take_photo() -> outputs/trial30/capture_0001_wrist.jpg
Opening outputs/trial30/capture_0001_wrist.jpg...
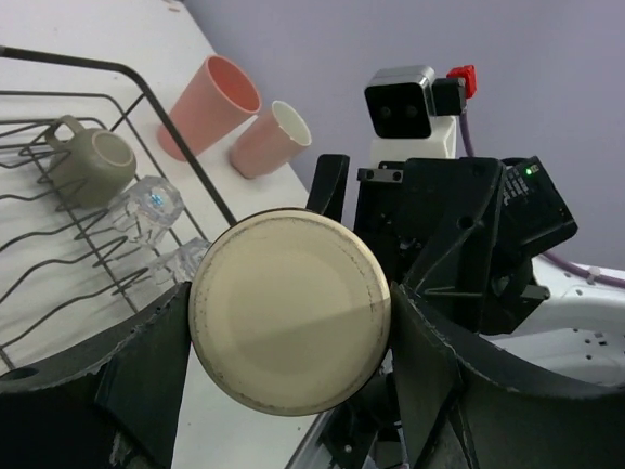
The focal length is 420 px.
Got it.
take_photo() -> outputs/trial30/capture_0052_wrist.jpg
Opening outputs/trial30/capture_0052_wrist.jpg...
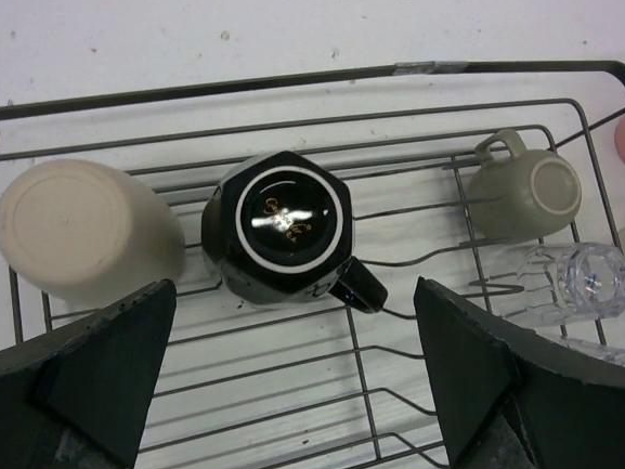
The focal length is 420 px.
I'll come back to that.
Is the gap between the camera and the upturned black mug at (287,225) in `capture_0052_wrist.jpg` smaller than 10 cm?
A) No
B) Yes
A
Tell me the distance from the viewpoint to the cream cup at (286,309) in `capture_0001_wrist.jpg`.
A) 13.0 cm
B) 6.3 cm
A
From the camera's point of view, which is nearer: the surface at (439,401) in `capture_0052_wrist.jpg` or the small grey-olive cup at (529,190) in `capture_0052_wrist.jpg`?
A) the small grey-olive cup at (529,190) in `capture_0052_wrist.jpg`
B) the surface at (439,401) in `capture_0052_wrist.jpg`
B
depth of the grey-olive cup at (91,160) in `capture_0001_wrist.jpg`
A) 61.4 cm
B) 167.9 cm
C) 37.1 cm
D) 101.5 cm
C
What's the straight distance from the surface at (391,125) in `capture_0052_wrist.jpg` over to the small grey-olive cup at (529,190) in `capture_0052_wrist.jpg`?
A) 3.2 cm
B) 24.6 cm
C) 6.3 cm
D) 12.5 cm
D
